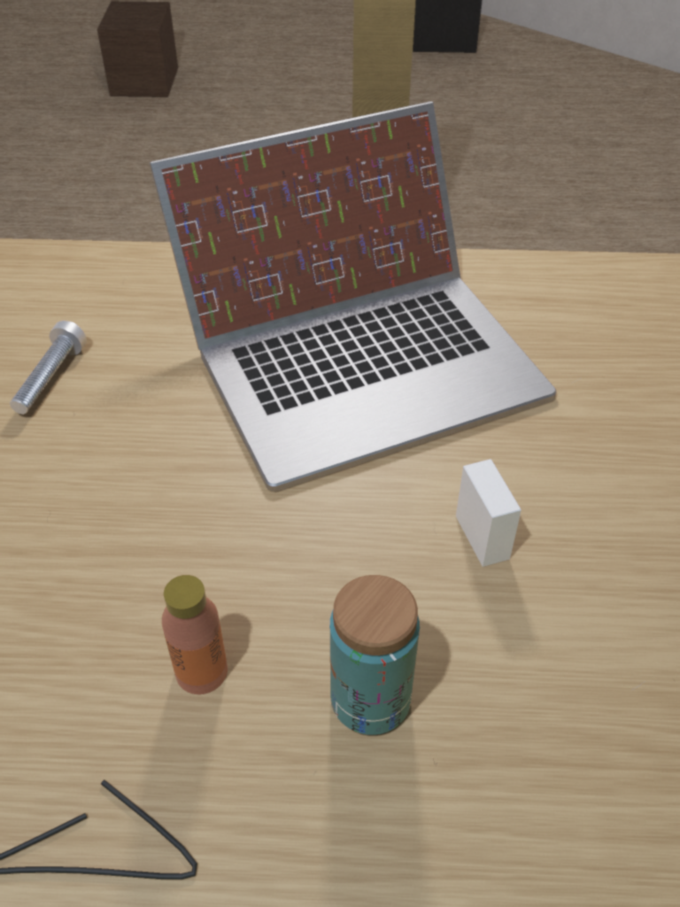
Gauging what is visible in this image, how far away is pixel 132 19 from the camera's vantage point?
325.3cm

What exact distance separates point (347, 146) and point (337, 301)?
17.0 centimetres

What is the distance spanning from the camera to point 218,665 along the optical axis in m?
0.727

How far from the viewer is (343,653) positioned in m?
0.639

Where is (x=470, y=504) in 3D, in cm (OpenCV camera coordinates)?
(11.7, 4.6, 81.9)

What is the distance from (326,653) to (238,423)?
0.897ft

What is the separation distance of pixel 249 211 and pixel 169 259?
19.0 centimetres

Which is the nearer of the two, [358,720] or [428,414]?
[358,720]

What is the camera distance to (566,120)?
328.0cm

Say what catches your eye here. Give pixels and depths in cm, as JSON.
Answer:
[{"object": "laptop", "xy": [336, 295], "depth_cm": 105.0}, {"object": "box", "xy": [487, 512], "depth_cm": 78.3}]

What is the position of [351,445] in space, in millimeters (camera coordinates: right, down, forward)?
(12, -8, 913)

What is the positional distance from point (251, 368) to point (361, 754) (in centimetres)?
44.4

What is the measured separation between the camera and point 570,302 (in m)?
1.086

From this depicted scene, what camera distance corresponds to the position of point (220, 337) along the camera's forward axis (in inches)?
39.97

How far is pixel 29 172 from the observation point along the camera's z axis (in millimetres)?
3037

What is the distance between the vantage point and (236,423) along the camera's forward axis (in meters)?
0.935

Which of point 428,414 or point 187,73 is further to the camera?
point 187,73
